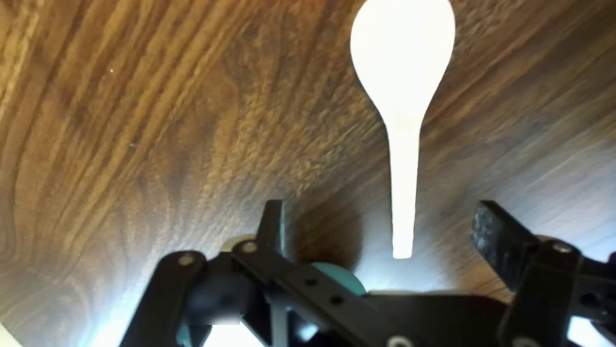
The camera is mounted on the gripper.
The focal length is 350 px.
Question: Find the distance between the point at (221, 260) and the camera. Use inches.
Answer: 4.6in

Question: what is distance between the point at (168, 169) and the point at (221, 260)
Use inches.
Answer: 3.6in

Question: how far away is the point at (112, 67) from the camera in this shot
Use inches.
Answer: 6.2in

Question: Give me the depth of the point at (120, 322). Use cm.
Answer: 27.9cm

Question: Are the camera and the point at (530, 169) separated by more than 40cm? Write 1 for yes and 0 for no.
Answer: 0

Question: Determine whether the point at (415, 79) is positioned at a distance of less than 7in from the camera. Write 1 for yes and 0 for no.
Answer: 1

